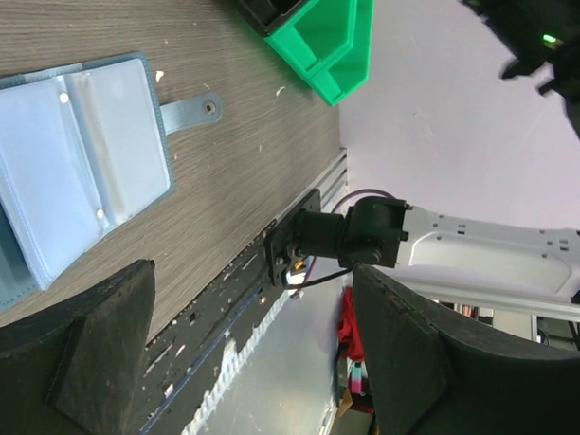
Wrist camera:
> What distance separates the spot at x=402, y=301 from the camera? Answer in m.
0.101 meters
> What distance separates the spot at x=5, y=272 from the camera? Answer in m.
0.188 meters
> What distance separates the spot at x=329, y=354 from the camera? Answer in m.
0.849 meters
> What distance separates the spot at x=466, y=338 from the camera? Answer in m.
0.076 meters
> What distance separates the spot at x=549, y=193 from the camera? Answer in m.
0.736 meters
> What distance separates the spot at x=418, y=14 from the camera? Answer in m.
0.685 meters
